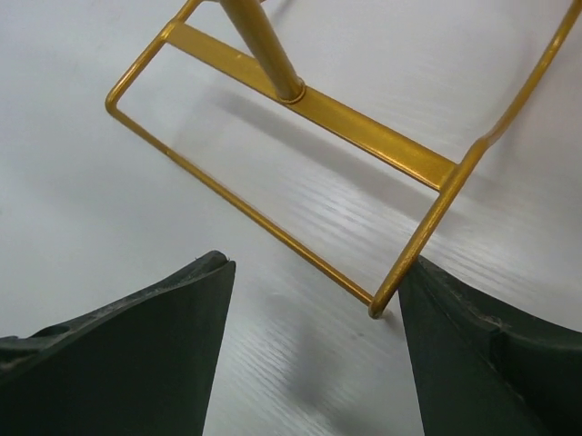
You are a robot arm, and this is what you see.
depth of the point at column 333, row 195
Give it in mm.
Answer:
Approx. 190 mm.
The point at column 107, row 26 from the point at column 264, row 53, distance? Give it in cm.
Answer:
Approx. 19.4 cm.
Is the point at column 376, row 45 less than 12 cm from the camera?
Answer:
No.
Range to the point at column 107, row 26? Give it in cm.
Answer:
Approx. 27.8 cm.
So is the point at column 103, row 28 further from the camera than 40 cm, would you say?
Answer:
No.
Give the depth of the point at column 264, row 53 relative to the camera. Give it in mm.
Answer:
Approx. 141 mm.
